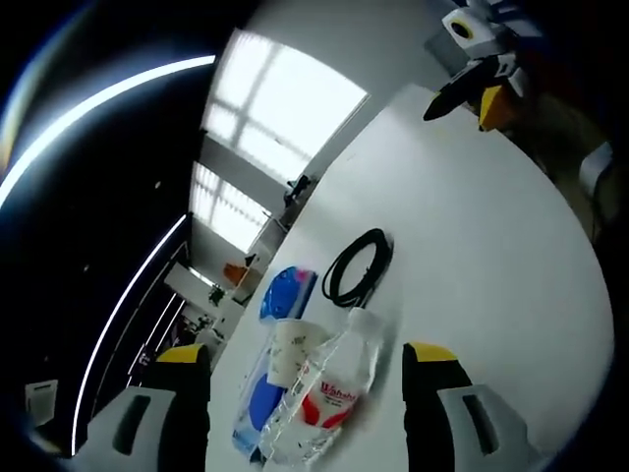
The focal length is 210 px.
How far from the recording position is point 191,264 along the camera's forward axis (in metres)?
5.710

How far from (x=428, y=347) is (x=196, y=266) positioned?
669.8 cm

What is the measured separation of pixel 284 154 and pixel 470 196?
2.899 meters

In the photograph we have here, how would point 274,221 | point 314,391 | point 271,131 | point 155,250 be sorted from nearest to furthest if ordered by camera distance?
point 314,391 → point 271,131 → point 274,221 → point 155,250

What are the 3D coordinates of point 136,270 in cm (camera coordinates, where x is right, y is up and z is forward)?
(-352.5, -43.8, 308.6)

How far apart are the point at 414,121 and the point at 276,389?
75.7 cm

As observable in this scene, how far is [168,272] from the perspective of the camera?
482.3 cm

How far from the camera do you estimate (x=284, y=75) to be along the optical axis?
1.758 meters

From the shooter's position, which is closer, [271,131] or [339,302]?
[339,302]

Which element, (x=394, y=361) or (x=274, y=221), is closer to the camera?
(x=394, y=361)

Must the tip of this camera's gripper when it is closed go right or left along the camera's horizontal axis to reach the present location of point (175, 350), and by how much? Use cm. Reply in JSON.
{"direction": "left", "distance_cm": 6.6}

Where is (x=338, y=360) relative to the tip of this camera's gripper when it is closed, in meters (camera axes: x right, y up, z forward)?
(0.026, -0.046, 0.037)

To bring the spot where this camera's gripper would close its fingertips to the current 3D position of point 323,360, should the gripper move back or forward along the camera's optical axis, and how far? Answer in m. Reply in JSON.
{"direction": "forward", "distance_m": 0.039}

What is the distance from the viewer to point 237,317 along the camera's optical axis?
337.4cm

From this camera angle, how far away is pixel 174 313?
4.519 m

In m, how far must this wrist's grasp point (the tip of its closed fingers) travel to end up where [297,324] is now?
0.137

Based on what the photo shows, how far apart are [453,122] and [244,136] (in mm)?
3071

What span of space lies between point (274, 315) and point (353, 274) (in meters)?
0.177

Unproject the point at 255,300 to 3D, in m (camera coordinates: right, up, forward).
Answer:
(-0.286, -0.261, 1.016)

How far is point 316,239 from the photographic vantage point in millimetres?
663

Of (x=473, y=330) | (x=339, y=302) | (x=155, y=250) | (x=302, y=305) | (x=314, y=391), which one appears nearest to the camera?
(x=473, y=330)

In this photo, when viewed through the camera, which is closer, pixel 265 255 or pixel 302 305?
pixel 302 305

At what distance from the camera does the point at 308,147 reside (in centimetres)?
249.2

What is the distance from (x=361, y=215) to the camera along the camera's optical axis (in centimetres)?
45.5

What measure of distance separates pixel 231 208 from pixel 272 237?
5.897 feet

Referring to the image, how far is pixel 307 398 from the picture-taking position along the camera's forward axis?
0.459 feet

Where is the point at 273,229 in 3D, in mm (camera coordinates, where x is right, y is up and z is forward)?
(-550, 286, 3031)
